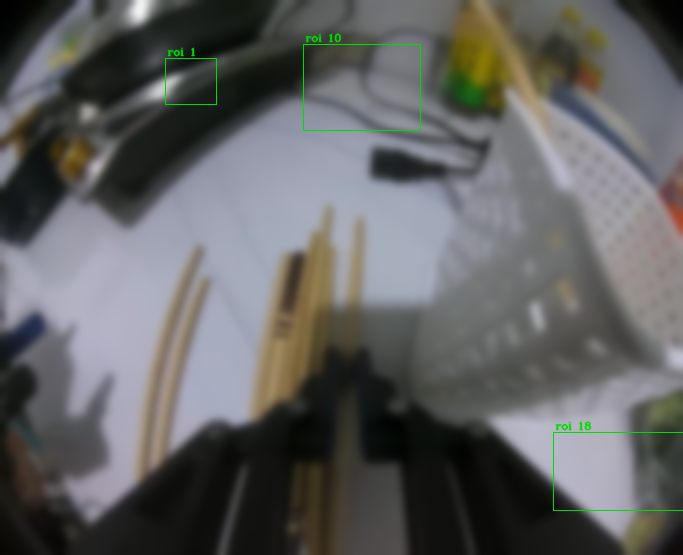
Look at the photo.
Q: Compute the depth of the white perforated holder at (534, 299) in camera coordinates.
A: About 4.1 cm from the camera.
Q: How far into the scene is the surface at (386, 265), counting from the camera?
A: Roughly 15.9 cm from the viewpoint.
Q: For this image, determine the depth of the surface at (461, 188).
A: About 19.7 cm from the camera.
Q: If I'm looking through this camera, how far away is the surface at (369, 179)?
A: Depth: 19.7 cm.
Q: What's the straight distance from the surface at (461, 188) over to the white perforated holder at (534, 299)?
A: They're about 18.8 cm apart.
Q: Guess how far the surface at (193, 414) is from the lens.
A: Estimated at 11.3 cm.
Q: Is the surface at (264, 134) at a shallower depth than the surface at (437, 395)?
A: no
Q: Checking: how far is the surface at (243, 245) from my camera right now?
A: The camera is 16.5 cm from the surface at (243, 245).
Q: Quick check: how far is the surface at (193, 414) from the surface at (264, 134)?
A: Roughly 25.9 cm in a straight line.
